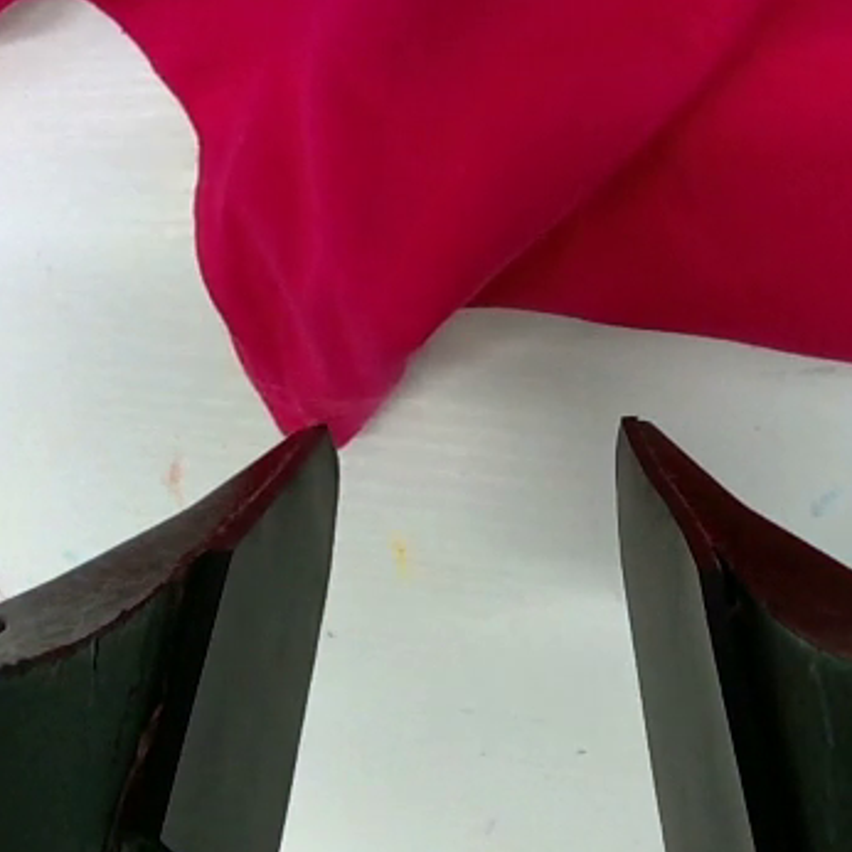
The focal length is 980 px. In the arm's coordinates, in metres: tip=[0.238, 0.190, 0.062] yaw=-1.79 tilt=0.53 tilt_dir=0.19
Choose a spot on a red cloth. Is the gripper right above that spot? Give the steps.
Red cloth: pixel (754, 30)
Going straight down, the gripper lands at: (529, 345)
Gap right in the picture ~ 0.037 m
Gap up in the picture ~ 0.058 m
Picture right, in the arm's axes = (cos(yaw), sin(yaw)) = (cos(-1.79), sin(-1.79)) = (-0.217, -0.976)
Picture up, in the arm's axes = (-sin(yaw), cos(yaw)) = (0.976, -0.217)
Move = gap right * picture right + gap up * picture up = 0.037 * (-0.217, -0.976) + 0.058 * (0.976, -0.217) = (0.049, -0.049) m
New position = tip + move = (0.238, 0.190) + (0.049, -0.049) = (0.287, 0.141) m
Length of the move = sqrt(0.049**2 + (-0.049)**2) = 0.069 m
Lined up (within 0.02 m)? 0.069 >= 0.02, so no
